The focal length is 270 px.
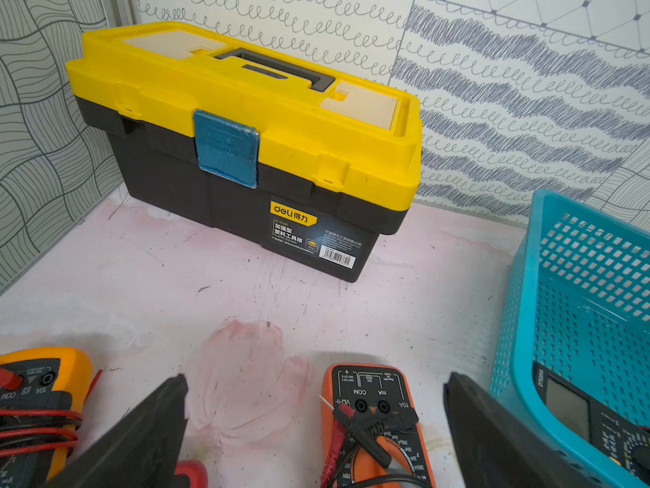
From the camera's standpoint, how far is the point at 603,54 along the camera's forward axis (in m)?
0.375

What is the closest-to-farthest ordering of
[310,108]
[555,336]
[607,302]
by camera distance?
[310,108]
[555,336]
[607,302]

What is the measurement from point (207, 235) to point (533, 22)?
50.1 cm

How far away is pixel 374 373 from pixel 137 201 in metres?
0.364

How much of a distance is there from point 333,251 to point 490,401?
241 mm

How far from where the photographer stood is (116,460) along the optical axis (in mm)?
63

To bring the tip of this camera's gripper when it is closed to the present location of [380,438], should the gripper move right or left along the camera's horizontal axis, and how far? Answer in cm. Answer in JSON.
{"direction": "right", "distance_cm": 4.4}

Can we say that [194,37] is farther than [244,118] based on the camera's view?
Yes

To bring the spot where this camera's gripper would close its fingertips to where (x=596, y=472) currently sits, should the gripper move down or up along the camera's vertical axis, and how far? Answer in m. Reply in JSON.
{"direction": "down", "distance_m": 0.071}

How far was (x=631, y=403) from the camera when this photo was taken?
31.5cm

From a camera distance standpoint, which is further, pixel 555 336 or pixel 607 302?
pixel 607 302

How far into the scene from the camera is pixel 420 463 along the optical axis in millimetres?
202

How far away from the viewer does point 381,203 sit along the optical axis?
0.800ft

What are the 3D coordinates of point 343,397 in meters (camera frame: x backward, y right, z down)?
(-0.227, 0.015, 0.117)

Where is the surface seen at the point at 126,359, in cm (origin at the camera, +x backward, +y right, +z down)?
(-24.2, -17.8, 9.7)

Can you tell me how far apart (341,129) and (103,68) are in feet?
0.777

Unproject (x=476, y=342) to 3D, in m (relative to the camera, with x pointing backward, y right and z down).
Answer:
(-0.330, 0.177, 0.107)

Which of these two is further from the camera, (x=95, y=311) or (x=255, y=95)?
(x=95, y=311)

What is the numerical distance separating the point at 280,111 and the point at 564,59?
16.47 inches

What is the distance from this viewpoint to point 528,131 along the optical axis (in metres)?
0.448

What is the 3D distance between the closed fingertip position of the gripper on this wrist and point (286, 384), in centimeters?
17.9

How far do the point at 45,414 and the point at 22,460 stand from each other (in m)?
0.022

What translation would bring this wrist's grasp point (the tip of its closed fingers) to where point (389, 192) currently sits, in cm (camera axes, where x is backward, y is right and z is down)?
(-13.8, 5.7, -9.0)

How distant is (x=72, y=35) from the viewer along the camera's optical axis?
324mm

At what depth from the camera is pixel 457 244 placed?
1.466 feet

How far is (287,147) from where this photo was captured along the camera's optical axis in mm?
237

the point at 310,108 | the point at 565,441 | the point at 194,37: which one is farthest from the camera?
the point at 194,37
